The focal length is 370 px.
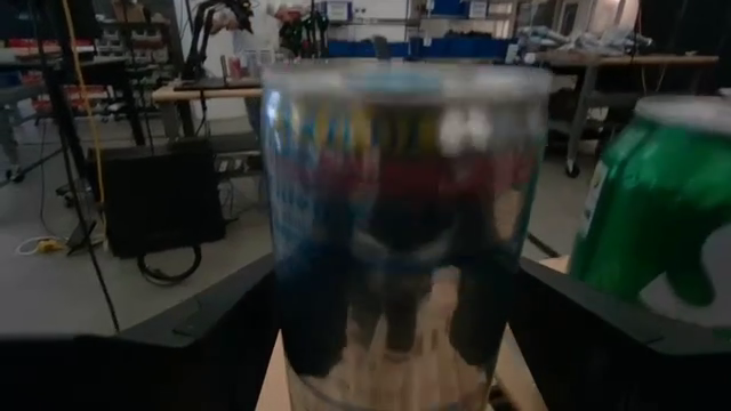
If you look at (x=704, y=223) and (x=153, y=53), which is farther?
(x=153, y=53)

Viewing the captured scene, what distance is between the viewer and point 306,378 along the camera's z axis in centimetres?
8.8

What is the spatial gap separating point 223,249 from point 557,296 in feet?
7.28

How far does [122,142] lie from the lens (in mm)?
3082

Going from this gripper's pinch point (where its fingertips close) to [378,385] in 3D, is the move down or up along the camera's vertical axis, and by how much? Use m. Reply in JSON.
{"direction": "down", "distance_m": 0.019}

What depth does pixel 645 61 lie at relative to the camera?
10.025 ft

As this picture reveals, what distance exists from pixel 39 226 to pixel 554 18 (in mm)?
4741

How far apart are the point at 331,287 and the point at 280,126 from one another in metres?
0.03

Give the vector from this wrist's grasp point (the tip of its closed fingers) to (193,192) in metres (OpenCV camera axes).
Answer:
(-0.980, -0.111, 1.941)

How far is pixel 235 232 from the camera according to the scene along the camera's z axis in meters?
2.29

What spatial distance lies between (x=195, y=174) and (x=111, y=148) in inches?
16.87

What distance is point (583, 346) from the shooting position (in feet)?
0.24

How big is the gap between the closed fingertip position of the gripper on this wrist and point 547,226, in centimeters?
262.2

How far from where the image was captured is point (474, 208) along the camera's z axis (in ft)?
0.23

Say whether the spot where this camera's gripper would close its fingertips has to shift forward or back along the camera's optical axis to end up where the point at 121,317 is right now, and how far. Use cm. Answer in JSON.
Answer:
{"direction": "forward", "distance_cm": 149.3}

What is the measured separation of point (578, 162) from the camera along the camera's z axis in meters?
3.54

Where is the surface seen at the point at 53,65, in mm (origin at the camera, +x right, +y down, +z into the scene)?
(-1849, -842, 2149)

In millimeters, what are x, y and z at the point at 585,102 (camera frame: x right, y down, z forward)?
(1880, -923, 3169)

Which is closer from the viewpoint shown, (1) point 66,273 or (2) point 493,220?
(2) point 493,220

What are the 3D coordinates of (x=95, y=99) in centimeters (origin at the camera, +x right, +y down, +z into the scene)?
(-274.9, -110.0, 368.9)

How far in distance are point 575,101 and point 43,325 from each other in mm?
4097

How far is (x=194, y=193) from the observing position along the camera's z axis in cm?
205.7

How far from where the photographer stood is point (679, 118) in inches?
4.03

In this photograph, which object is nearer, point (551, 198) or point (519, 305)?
point (519, 305)

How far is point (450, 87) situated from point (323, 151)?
24mm

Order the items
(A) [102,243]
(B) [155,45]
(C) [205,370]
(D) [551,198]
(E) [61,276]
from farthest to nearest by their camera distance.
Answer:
(B) [155,45]
(D) [551,198]
(A) [102,243]
(E) [61,276]
(C) [205,370]

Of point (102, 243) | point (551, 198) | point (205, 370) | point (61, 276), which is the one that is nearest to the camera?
point (205, 370)
